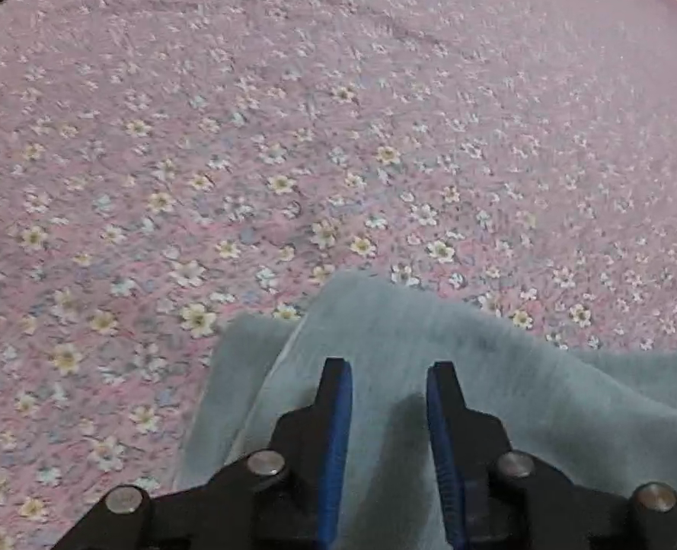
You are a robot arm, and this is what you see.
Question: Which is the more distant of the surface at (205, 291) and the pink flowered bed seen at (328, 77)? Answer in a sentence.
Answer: It would be the pink flowered bed seen at (328, 77).

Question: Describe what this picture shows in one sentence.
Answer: A black gripper with blue-lined fingers is held over a folded grey-green cloth lying on a pink fabric printed with small white and yellow flowers.

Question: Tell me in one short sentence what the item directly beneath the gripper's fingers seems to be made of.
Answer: It seems to be made of soft woven fabric.

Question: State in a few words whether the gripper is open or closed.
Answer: It is open.

